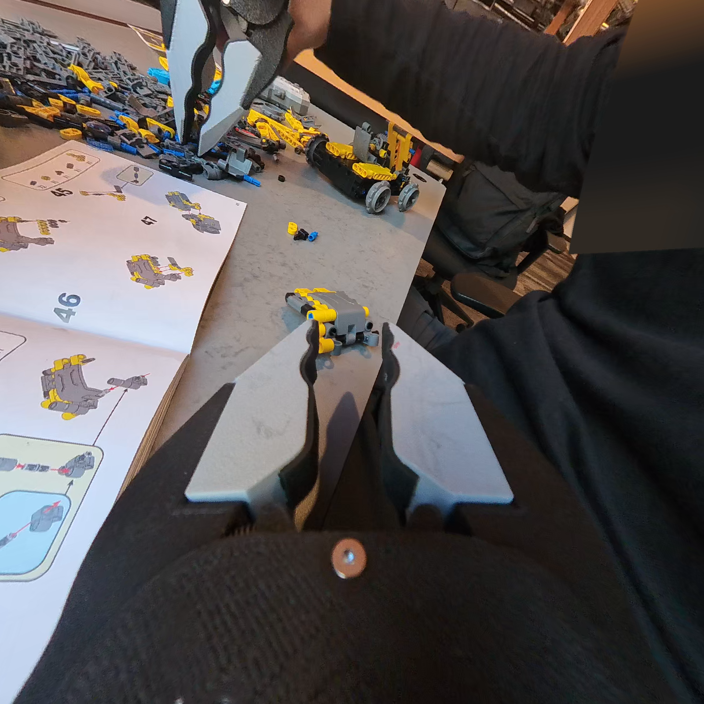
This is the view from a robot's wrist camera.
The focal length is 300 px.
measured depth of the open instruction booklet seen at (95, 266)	142 millimetres
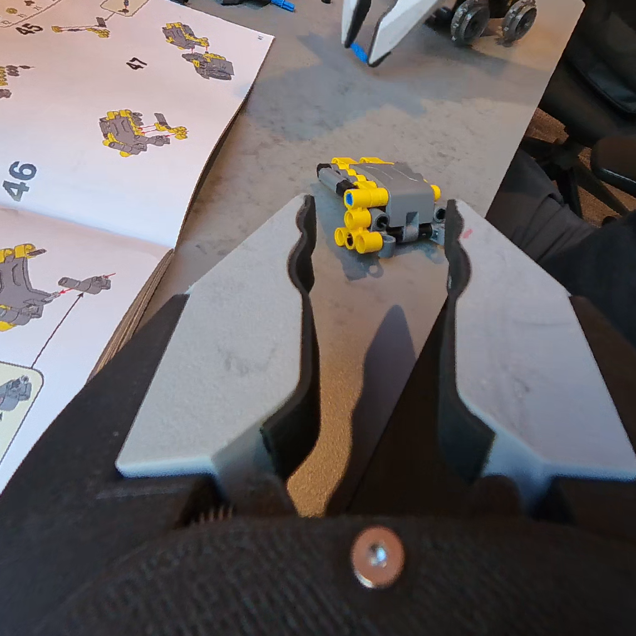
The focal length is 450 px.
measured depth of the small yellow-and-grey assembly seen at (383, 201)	171 millimetres
